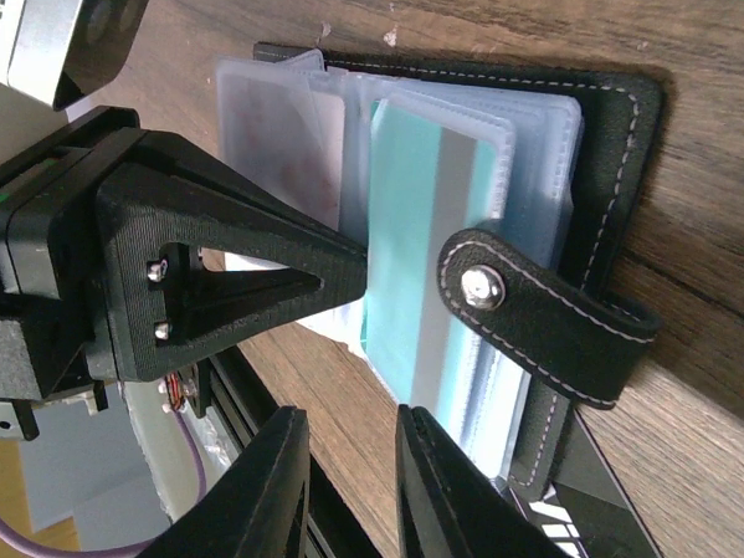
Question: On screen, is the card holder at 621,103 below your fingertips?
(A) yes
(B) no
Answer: B

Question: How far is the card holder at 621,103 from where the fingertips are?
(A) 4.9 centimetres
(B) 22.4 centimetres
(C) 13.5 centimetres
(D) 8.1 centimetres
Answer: D

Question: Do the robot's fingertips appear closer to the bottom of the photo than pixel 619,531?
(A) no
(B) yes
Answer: A

